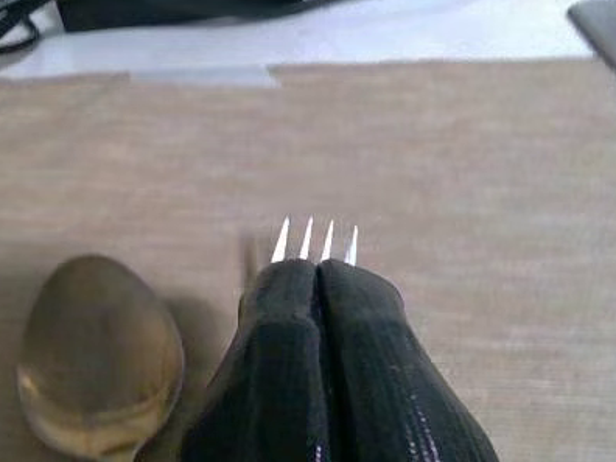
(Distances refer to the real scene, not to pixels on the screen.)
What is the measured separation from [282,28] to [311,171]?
5.06 inches

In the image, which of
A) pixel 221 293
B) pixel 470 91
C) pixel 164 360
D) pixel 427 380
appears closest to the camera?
pixel 427 380

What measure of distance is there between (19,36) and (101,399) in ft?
0.796

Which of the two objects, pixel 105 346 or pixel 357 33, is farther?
pixel 357 33

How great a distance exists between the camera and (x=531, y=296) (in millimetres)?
180

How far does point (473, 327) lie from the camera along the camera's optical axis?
17.1 cm

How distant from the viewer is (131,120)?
258 mm

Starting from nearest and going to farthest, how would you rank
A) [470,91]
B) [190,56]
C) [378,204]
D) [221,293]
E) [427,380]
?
[427,380], [221,293], [378,204], [470,91], [190,56]

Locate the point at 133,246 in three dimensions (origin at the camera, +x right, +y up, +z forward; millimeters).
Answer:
(-57, -5, 199)

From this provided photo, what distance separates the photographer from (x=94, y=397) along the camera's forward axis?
148 millimetres

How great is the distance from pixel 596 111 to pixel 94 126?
0.202 metres

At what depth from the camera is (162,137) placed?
0.247 m

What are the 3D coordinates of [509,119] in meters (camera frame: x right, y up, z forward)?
(0.078, 0.044, 0.251)

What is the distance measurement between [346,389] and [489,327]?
0.373 ft

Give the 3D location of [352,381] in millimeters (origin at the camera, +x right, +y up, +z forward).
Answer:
(5, -16, 68)

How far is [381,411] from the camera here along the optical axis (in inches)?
2.52

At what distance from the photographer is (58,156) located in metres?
0.240

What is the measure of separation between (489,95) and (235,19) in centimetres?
14.6

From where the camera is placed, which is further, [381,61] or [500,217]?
[381,61]

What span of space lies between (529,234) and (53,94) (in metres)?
0.211

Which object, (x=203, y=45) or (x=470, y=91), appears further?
(x=203, y=45)

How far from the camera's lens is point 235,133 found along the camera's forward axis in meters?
0.249

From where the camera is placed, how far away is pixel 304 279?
0.098 m
